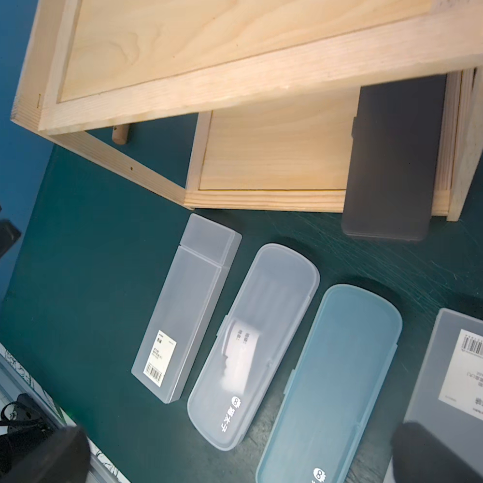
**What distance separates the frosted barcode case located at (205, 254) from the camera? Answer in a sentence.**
The range from the camera to the frosted barcode case located at (205, 254) is 40.6 cm.

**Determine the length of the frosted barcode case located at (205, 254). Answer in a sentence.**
The actual length of the frosted barcode case located at (205, 254) is close to 21.3 cm.

